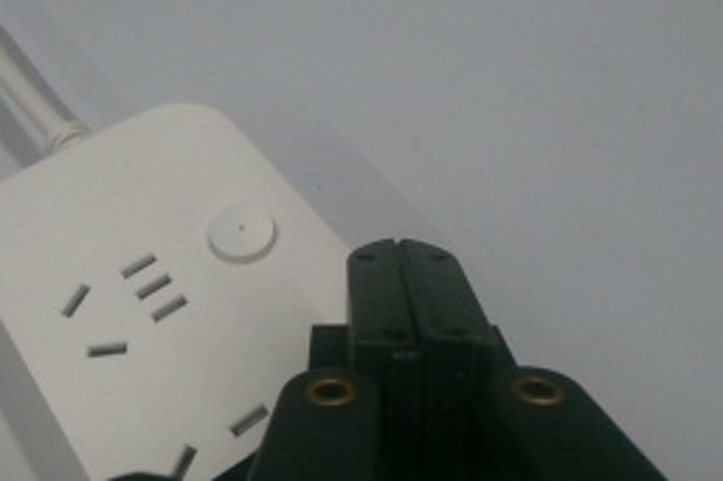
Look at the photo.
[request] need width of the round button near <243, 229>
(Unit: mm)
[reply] 15 mm wide.
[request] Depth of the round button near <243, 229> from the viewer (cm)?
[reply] It's about 13.5 cm away.
